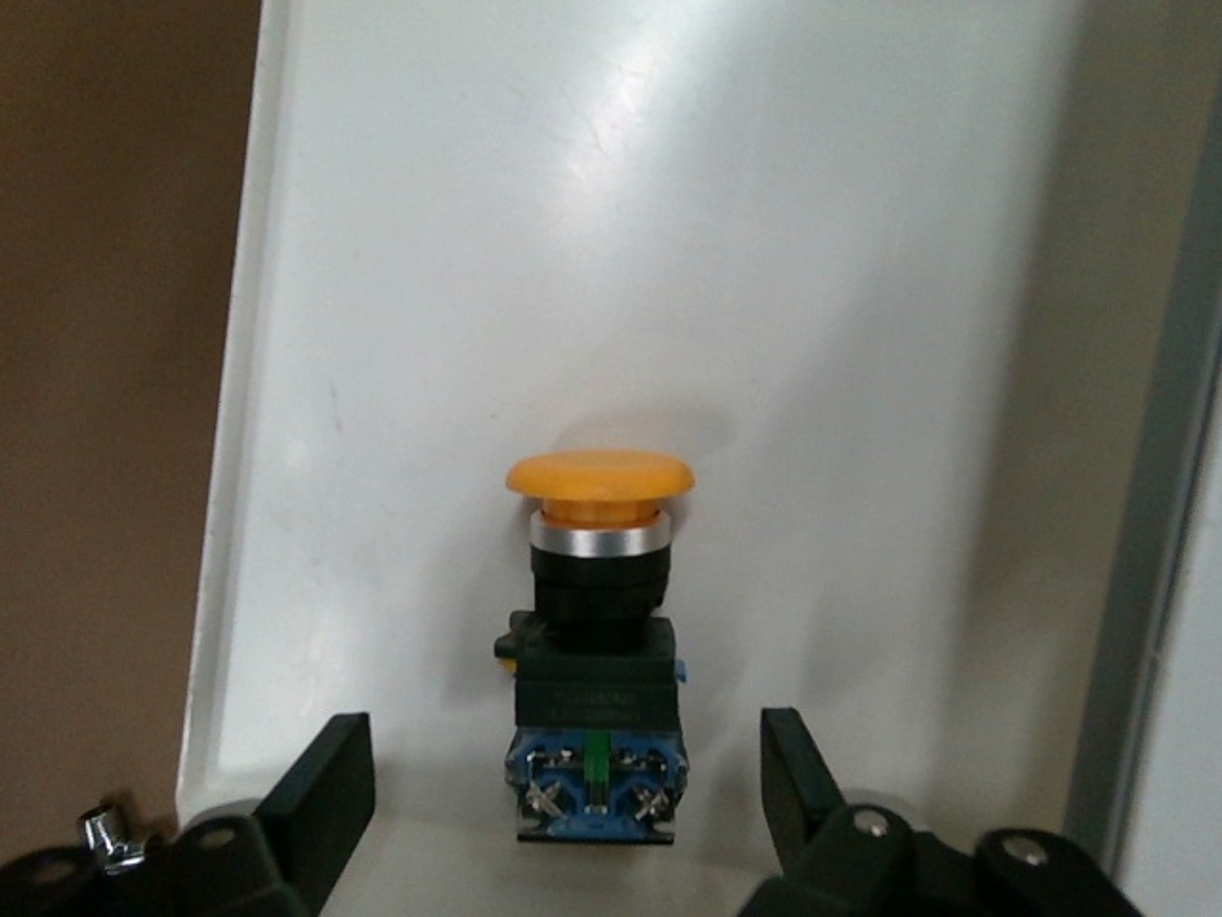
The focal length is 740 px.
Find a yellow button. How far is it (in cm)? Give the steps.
Position in the image: (592, 488)
Edge pixels: (512, 489), (686, 489)
Span in pixels = 686 − 512 = 174 px
Real span ≈ 3.7 cm
Depth = focal length × real span / span in pixels = 740 × 3.7 / 174 = 15.7 cm
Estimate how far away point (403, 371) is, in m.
0.176
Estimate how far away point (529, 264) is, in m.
0.173
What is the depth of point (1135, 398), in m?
0.171
